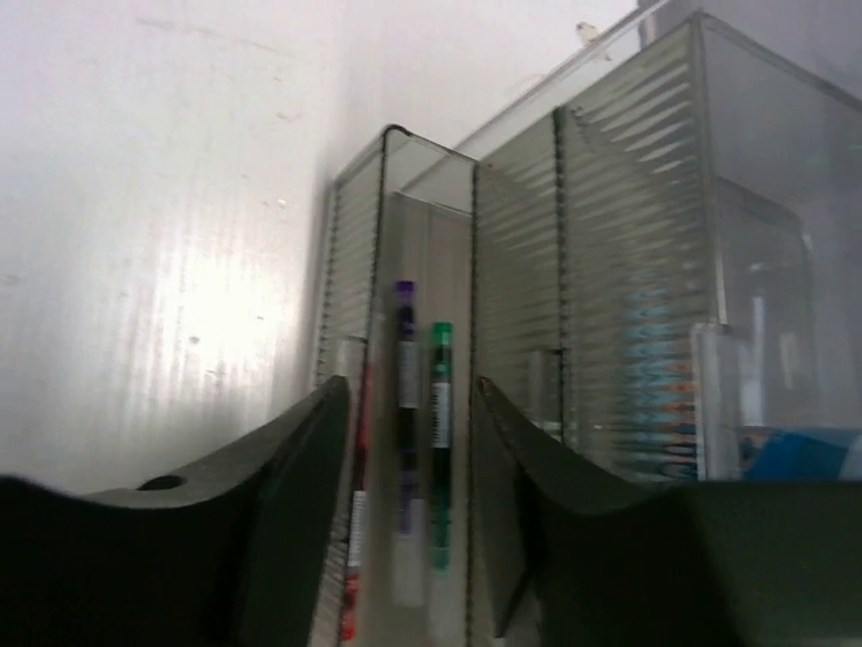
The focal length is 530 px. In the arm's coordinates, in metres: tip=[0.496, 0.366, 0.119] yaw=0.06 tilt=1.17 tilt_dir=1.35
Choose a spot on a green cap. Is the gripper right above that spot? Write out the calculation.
Green cap: at (441, 326)
Going straight down, the gripper lands at: (296, 405)
Offset right in the picture ≈ 0.067 m
Offset up in the picture ≈ 0.040 m
Picture right, in the arm's axes = (cos(yaw), sin(yaw)) = (cos(0.06), sin(0.06)) = (0.998, 0.060)
Picture up, in the arm's axes = (-sin(yaw), cos(yaw)) = (-0.060, 0.998)
Move = offset right × picture right + offset up × picture up = 0.067 × (0.998, 0.060) + 0.040 × (-0.060, 0.998) = (0.064, 0.044) m
Goal = tip + move = (0.496, 0.366) + (0.064, 0.044) = (0.560, 0.410) m
Distance to move = √(0.064² + 0.044²) = 0.078 m
Lined up (within 0.02 m)? 0.078 ≥ 0.02, so no
